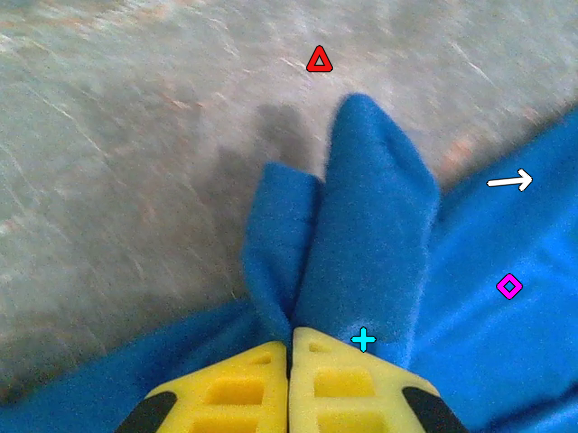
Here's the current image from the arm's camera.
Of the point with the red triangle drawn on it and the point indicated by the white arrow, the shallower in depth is the point with the red triangle drawn on it.
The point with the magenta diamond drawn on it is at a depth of 17.1 centimeters.
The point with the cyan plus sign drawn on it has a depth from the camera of 10.1 centimeters.
